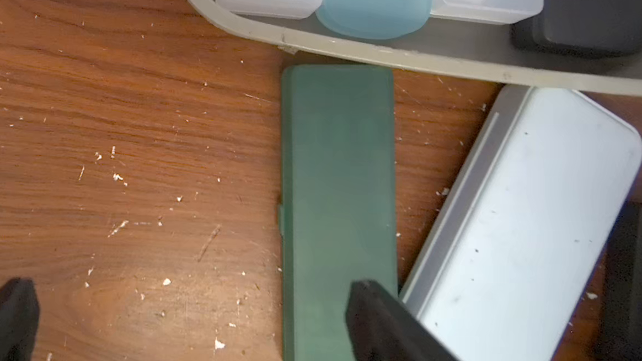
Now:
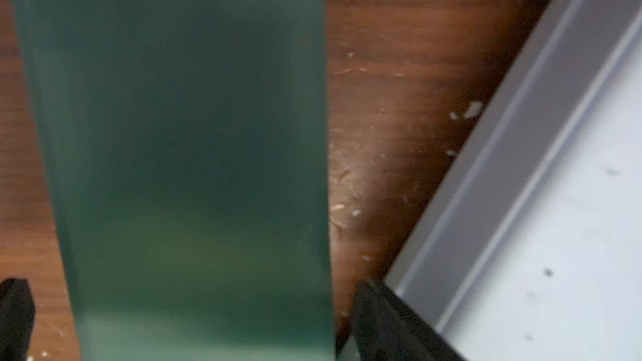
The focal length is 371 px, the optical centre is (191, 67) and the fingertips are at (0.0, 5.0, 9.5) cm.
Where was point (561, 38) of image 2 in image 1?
[474, 163]
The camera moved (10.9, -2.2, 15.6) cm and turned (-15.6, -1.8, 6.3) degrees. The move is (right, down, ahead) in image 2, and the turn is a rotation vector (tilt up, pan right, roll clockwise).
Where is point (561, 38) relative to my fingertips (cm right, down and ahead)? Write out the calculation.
Match in image 1: (474, 163)
Lens distortion: small
Without the rotation = (474, 163) rotated by (15.6, 1.8, -6.3) degrees = (490, 29)
Disparity in x = 490 - 561 = -71 px
Pixels from centre = 490 - 191 = 299 px
Depth = (focal length * move right - pixels from centre * move ahead) / disparity = (371 * 10.9 - 299 * 15.6) / (-71) = (4043.9 - 4664.4) / (-71) = -620.5 / (-71) = 8.7 cm
Right of the camera = (x - centre x) * depth / focal length = (561 - 191) * 8.7 / 371 = 8.7 cm
Down from the camera = (y - centre y) * depth / focal length = (38 - 67) * 8.7 / 371 = -0.7 cm
Offset = (right, down, depth) - fingertips = (8.7, -0.7, 8.7) - (0.0, 5.0, 9.5) = (8.7, -5.7, -0.8) cm
Would the fingertips close on that exact spot? no
